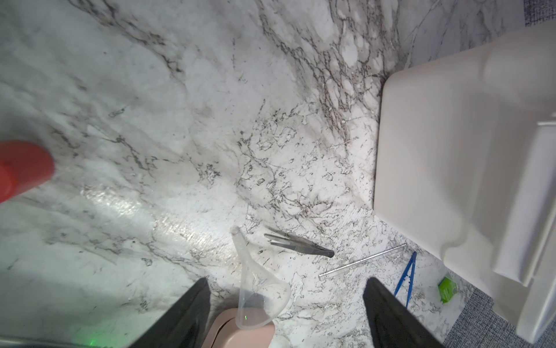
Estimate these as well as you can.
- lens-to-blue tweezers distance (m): 0.384
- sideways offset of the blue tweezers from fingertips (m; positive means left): -0.257
